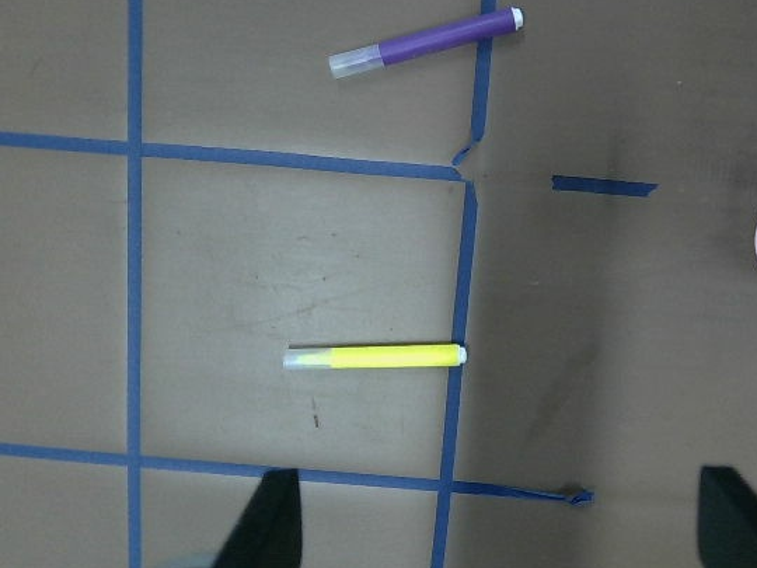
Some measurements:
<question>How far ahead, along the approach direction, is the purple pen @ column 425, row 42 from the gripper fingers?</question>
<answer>roughly 29.6 centimetres</answer>
